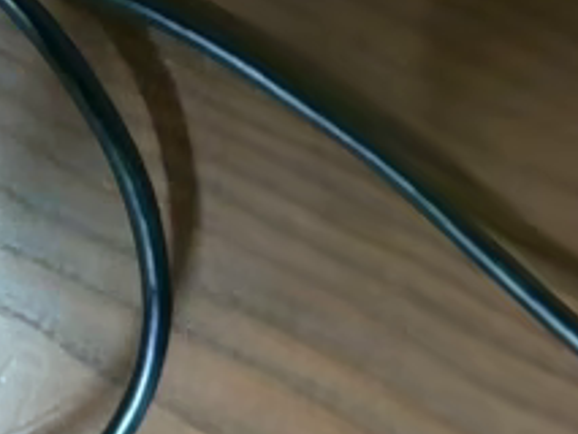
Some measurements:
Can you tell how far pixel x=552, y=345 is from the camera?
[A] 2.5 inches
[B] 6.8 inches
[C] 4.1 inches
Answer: [B] 6.8 inches
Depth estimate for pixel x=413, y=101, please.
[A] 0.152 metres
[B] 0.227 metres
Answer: [A] 0.152 metres
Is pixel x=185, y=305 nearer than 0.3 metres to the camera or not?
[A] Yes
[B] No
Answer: [A] Yes
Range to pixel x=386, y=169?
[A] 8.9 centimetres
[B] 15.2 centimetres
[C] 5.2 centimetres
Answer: [B] 15.2 centimetres
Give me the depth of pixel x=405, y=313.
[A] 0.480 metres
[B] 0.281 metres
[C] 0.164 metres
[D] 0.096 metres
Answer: [C] 0.164 metres
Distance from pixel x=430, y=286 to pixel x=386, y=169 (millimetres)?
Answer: 24 millimetres
